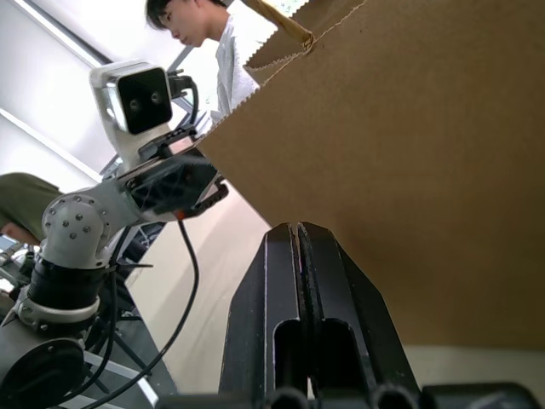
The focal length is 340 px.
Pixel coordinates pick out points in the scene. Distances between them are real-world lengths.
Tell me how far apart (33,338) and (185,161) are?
0.643 ft

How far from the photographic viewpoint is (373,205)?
9.9 cm

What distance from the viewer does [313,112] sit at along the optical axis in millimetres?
88

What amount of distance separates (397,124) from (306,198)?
0.122 ft

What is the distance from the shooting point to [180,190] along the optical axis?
0.227 m

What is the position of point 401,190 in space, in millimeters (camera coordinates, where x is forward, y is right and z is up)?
(93, 37, 4)

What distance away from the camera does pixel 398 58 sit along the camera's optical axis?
0.072m

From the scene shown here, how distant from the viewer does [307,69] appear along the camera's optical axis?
3.22 inches

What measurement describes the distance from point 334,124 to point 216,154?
0.044 m

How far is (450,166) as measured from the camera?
0.084 meters

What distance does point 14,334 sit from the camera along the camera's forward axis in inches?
10.47

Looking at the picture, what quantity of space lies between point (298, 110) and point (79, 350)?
0.994 feet

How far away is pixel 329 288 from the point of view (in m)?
0.066

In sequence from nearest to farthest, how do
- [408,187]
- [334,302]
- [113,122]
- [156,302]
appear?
[334,302]
[408,187]
[113,122]
[156,302]

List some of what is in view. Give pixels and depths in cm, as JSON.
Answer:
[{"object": "bag wall", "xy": [410, 169], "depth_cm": 8.9}]

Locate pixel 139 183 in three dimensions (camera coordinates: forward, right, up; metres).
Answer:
(0.231, -0.089, 0.015)

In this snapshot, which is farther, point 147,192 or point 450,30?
point 147,192

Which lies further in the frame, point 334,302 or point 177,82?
point 177,82
